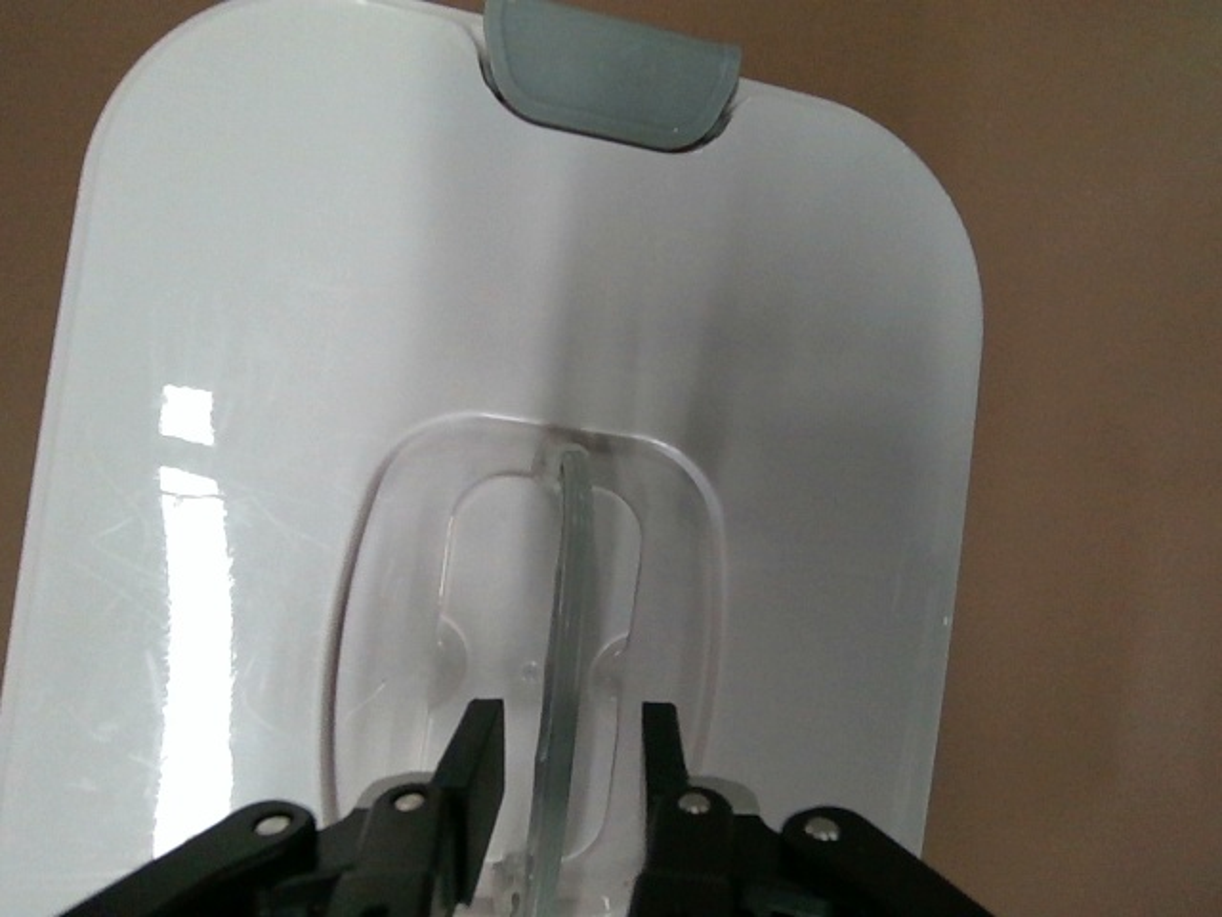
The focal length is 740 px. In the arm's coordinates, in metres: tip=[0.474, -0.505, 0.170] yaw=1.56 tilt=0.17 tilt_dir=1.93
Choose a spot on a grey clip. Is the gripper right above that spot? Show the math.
Grey clip: at (579, 71)
Going straight down, the gripper lands at: (560, 706)
Gap right in the image ≈ 0.009 m
Gap up in the image ≈ 0.164 m
Image right, in the arm's axes = (cos(yaw), sin(yaw)) = (cos(1.56), sin(1.56)) = (0.011, 1.000)
Image up, in the arm's axes = (-sin(yaw), cos(yaw)) = (-1.000, 0.011)
Move = gap right × image right + gap up × image up = 0.009 × (0.011, 1.000) + 0.164 × (-1.000, 0.011) = (-0.164, 0.011) m
Goal = tip + move = (0.474, -0.505) + (-0.164, 0.011) = (0.310, -0.494) m
Distance to move = √((-0.164)² + 0.011²) = 0.164 m
Lined up (within 0.02 m)? 0.164 ≥ 0.02, so no
